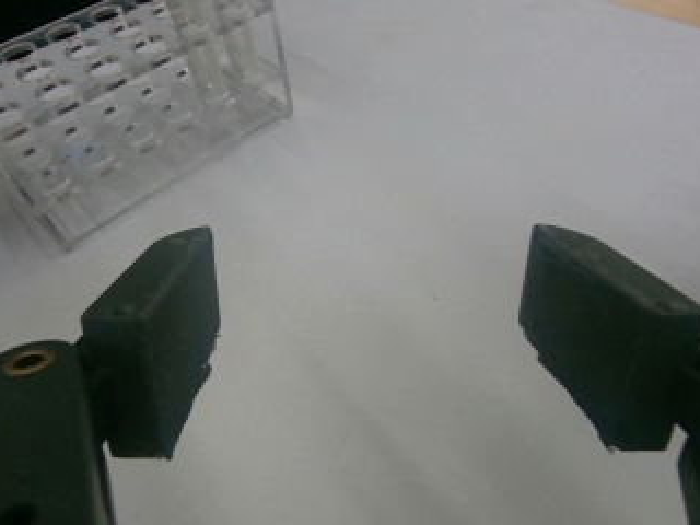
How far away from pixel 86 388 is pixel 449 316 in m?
0.162

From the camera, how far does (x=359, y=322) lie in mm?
205

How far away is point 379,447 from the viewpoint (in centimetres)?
17.4

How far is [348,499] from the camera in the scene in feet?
0.537

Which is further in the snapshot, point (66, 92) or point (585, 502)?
point (66, 92)

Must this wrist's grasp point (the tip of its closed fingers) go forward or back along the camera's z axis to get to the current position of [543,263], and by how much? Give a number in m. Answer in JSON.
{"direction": "back", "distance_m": 0.018}

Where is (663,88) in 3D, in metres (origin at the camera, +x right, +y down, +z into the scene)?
(0.187, -0.104, 0.287)

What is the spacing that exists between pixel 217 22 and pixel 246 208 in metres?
0.094

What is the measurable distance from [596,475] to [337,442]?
90 millimetres

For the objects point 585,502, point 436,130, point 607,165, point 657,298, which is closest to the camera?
point 657,298

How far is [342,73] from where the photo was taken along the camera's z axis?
1.052 feet

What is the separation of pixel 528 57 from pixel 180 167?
235mm

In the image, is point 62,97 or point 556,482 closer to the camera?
point 556,482

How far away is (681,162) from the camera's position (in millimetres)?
249

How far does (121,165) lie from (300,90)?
0.418ft

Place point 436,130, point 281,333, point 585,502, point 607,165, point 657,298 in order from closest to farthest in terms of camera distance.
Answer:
point 657,298
point 585,502
point 281,333
point 607,165
point 436,130

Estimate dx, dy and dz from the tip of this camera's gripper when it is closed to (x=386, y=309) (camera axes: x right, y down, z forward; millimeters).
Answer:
(10, 14, 96)

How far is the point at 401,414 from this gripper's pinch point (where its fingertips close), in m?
0.086

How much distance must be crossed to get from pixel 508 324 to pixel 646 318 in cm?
13.2

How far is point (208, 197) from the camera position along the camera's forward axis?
25.7 cm

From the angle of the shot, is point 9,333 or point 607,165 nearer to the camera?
point 9,333

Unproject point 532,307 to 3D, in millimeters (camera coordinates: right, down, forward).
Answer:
(37, 9, 99)

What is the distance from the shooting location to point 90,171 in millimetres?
229

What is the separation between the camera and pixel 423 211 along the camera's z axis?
0.241m

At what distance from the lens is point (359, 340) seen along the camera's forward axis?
0.200m

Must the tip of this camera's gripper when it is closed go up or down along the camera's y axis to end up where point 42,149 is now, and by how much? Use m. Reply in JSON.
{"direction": "up", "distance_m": 0.057}

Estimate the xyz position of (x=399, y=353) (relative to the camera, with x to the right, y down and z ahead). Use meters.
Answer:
(0.020, 0.037, 0.196)
